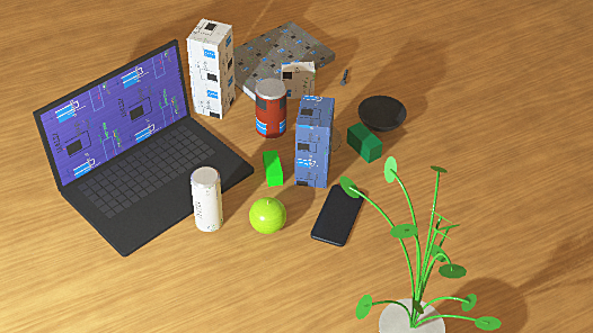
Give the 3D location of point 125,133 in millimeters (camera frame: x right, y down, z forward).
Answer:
(-348, -68, 1674)

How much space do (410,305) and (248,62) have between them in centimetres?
77.8

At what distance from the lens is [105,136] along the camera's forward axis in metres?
1.640

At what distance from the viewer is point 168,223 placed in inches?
62.09

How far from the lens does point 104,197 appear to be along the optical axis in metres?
1.618

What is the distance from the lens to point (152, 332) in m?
1.427

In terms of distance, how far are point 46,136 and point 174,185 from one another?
26.3 centimetres

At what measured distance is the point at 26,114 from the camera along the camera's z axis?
179.5cm

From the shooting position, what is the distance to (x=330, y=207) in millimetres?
1616

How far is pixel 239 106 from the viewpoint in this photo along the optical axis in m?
1.825

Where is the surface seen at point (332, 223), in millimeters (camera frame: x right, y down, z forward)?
(69, 110, 1588)

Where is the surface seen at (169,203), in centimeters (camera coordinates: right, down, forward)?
(-24.8, 7.1, 161.2)

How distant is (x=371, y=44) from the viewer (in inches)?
78.24

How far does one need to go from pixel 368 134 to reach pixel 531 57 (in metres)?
0.528

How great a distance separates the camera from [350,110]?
1.822 metres
